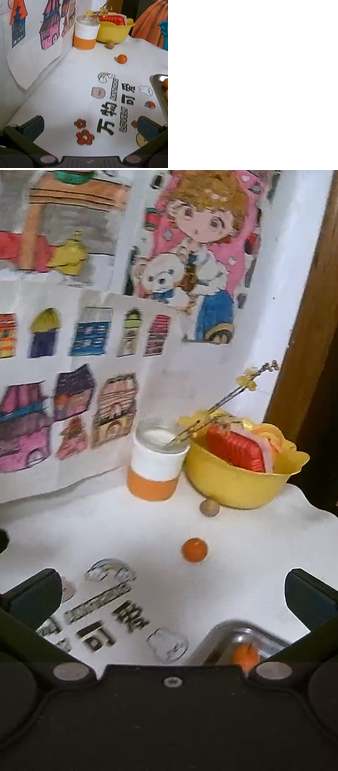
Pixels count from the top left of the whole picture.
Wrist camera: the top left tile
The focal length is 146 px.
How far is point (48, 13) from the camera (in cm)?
26.0
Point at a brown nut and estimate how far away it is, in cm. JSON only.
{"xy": [110, 45], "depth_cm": 53.1}
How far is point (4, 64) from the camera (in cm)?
19.3
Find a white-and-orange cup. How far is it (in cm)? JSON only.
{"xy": [86, 34], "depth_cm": 45.6}
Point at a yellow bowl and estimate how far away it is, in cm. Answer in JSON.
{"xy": [114, 34], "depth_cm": 52.1}
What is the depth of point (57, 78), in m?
0.348
